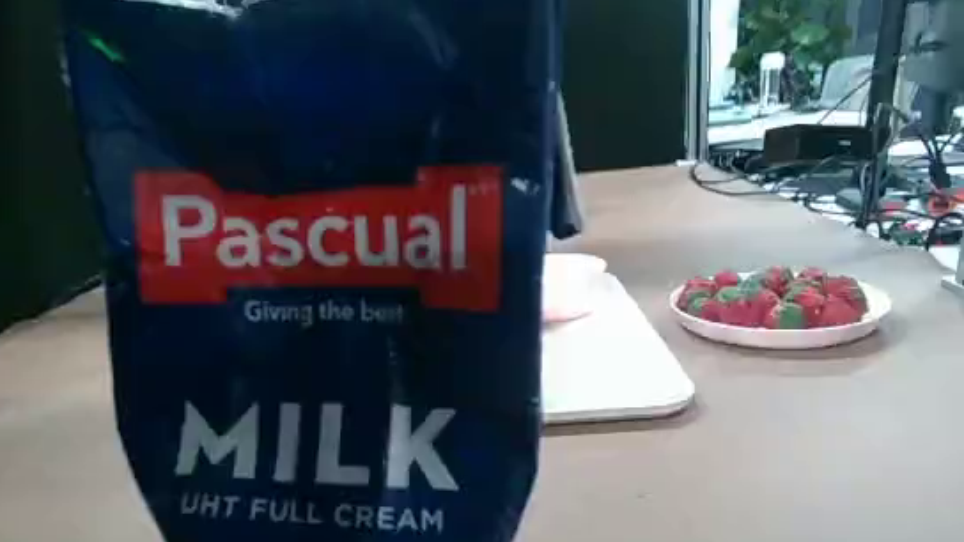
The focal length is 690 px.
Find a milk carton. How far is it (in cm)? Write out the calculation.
Pixel: (335, 385)
Edges: (112, 376), (541, 344)
Apparent span = √((541 - 112)² + (376 - 344)²) = 430 px
Physical span ≈ 5.4 cm
Depth = focal length × physical span / apparent span = 690 × 5.4 / 430 = 8.7 cm
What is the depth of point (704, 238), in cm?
96.8
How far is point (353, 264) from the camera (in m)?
0.083
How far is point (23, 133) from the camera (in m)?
1.034
